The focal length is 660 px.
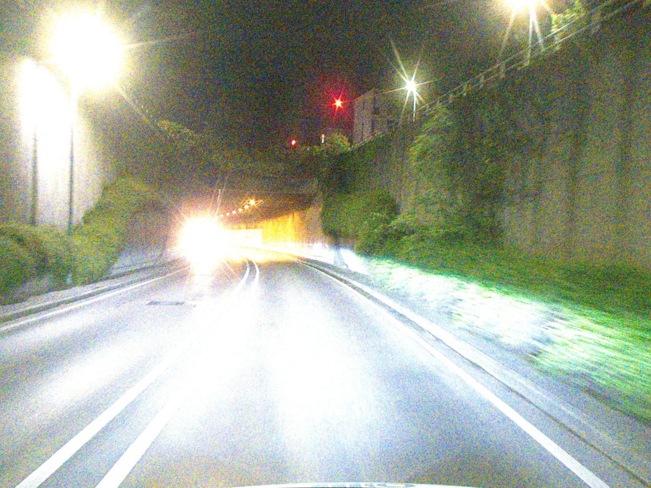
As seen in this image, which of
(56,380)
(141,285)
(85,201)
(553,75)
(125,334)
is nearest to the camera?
(56,380)

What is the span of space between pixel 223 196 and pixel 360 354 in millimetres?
49845

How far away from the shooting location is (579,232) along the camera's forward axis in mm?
10128

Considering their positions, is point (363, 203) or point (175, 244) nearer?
point (363, 203)

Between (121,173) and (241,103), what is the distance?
79.8ft

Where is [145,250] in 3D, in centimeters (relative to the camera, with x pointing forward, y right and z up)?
(2937, -805, -28)

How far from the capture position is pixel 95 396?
20.0 feet

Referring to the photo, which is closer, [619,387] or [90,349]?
[619,387]

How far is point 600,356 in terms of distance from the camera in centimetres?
619

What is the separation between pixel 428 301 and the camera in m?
13.8

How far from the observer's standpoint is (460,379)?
730 centimetres

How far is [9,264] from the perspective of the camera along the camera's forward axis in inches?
526

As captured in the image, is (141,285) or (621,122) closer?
(621,122)

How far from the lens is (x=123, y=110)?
2746 cm

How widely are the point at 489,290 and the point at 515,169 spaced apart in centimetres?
372

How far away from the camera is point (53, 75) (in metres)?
18.8

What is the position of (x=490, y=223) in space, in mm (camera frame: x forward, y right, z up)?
(13703, 3450, 402)

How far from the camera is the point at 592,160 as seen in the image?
977 centimetres

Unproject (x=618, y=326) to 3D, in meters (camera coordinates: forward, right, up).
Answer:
(6.13, 2.74, -0.74)

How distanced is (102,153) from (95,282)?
772 centimetres

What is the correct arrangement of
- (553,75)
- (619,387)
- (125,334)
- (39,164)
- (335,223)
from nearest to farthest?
(619,387) < (125,334) < (553,75) < (39,164) < (335,223)

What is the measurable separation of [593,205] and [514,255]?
1718 millimetres

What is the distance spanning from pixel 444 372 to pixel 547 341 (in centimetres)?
142
